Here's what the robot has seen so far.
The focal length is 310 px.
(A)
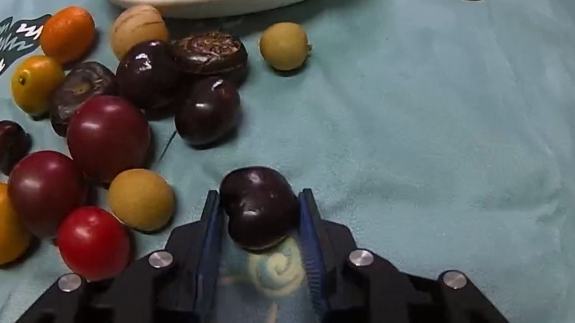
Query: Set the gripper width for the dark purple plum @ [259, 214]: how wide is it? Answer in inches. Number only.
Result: 1.1
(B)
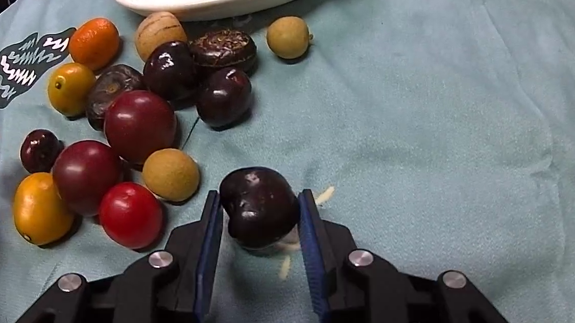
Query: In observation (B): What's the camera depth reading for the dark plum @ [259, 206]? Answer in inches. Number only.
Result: 4.1
